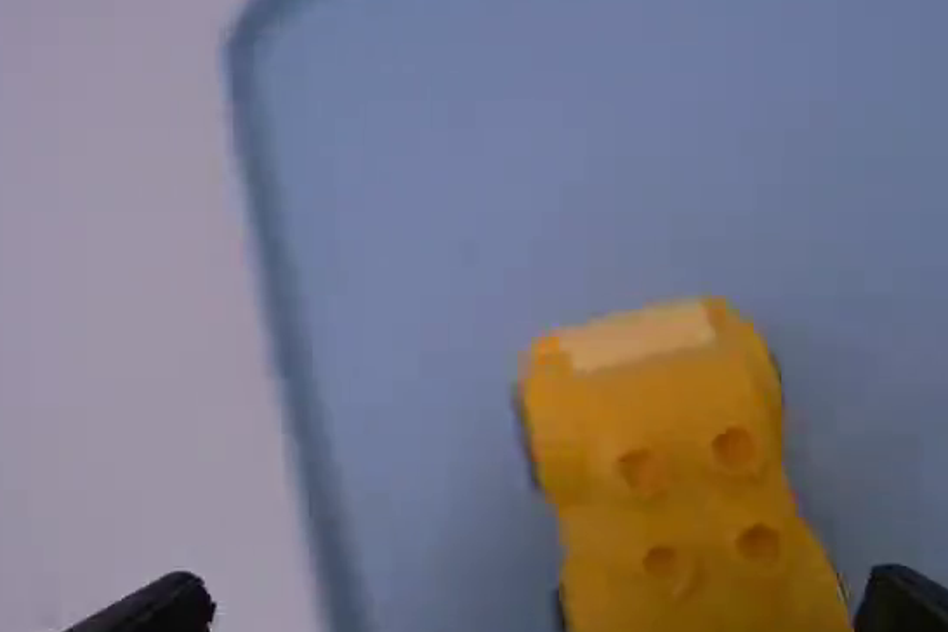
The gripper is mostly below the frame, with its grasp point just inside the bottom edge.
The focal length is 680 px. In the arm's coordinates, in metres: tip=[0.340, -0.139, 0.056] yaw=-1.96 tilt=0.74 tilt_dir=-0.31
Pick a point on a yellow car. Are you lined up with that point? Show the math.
Yellow car: at (688, 526)
Going straight down, the gripper lands at: (564, 585)
Offset right in the picture: about 0.026 m
Offset up in the picture: about 0.013 m
Picture right, in the arm's axes = (cos(yaw), sin(yaw)) = (cos(-1.96), sin(-1.96)) = (-0.379, -0.925)
Picture up, in the arm's axes = (-sin(yaw), cos(yaw)) = (0.925, -0.379)
Move = offset right * picture right + offset up * picture up = 0.026 * (-0.379, -0.925) + 0.013 * (0.925, -0.379) = (0.002, -0.029) m
New position = tip + move = (0.340, -0.139) + (0.002, -0.029) = (0.342, -0.168) m
Distance to move = sqrt(0.002^2 + (-0.029)^2) = 0.029 m
Lined up (within 0.02 m)? 0.029 >= 0.02, so no
